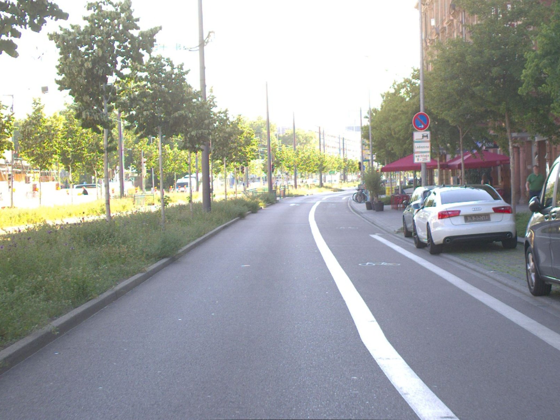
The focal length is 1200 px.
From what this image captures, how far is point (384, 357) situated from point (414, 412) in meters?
2.40

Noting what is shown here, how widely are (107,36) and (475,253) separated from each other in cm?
832

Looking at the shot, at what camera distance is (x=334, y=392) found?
8.53 m

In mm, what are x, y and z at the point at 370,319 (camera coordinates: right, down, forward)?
(980, 1173, 13000)

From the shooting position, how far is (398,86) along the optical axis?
7264 cm

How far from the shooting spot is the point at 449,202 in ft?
83.4

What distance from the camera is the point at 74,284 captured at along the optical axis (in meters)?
14.5

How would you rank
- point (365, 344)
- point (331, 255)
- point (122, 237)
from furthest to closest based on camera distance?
point (331, 255)
point (122, 237)
point (365, 344)

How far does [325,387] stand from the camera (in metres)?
8.69

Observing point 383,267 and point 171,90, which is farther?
point 171,90

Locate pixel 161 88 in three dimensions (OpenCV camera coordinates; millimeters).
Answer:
(-3341, -3410, 33962)

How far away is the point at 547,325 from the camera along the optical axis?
12373 mm

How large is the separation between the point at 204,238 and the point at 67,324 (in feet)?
56.2

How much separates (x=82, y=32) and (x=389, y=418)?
16972 millimetres

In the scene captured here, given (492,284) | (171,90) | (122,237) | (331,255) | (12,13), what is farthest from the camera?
(171,90)

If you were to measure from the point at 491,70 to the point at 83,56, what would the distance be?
46.5 ft

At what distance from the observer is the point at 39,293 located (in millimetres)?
13626

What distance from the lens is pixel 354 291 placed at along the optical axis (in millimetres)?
16031

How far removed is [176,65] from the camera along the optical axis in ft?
112

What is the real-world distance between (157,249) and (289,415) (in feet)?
50.4

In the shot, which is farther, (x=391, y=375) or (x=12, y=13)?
(x=12, y=13)

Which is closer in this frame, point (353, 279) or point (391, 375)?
point (391, 375)

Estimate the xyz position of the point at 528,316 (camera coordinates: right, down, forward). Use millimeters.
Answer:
(2718, 1164, 13107)
